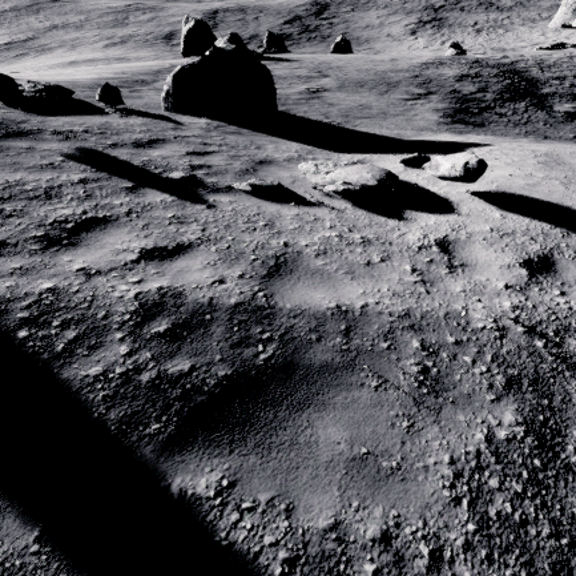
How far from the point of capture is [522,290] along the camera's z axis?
4.40m

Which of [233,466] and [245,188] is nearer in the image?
[233,466]

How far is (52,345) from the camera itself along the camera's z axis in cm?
303

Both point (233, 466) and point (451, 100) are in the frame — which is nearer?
point (233, 466)

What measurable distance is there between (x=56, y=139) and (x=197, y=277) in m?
5.23

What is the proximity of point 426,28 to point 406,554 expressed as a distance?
243ft

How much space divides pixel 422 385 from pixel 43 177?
536cm

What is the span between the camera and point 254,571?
84.7 inches

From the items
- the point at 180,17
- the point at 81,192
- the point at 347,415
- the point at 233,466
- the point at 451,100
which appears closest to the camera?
the point at 233,466

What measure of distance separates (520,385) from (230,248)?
297cm

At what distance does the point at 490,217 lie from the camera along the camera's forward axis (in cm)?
606

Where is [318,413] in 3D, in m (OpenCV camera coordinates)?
(0.21, 0.86, 2.94)

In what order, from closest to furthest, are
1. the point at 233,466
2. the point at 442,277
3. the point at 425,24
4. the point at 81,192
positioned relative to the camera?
the point at 233,466, the point at 442,277, the point at 81,192, the point at 425,24

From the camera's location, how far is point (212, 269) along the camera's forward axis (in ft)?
13.4

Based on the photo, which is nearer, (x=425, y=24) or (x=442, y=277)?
(x=442, y=277)

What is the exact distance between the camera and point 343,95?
1732cm

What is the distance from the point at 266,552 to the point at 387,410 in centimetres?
126

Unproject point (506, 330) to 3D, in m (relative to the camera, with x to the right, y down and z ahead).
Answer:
(1.97, 0.38, 3.87)

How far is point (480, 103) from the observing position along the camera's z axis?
17.9m

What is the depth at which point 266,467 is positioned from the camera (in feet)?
8.48

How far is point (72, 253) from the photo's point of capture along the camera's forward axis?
3.99 metres

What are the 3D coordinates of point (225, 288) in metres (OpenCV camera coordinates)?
(-0.56, 0.00, 3.82)

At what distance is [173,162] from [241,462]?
5710mm
